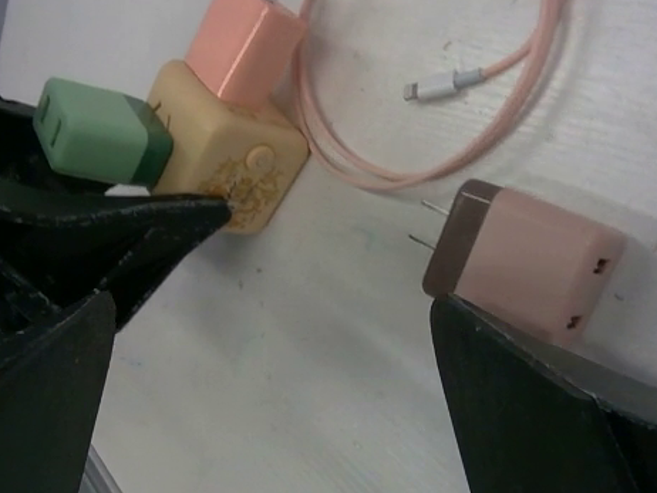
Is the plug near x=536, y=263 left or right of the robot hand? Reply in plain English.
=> Relative to my fingers, the plug near x=536, y=263 is on my right.
